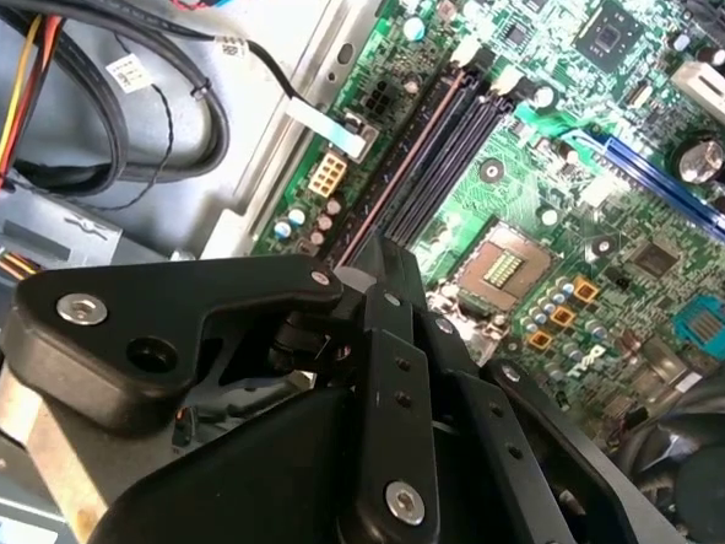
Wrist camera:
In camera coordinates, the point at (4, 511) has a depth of one hundred twenty-nine millimetres.
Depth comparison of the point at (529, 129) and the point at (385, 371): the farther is the point at (529, 129).
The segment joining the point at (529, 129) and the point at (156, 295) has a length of one hundred ninety-two millimetres.
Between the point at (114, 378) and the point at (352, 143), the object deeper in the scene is the point at (352, 143).
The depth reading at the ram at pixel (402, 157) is one hundred ninety-nine millimetres.
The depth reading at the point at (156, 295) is eighty-two millimetres.
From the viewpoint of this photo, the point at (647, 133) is two hundred twenty-two millimetres away.
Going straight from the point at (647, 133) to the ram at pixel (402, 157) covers one hundred nineteen millimetres.
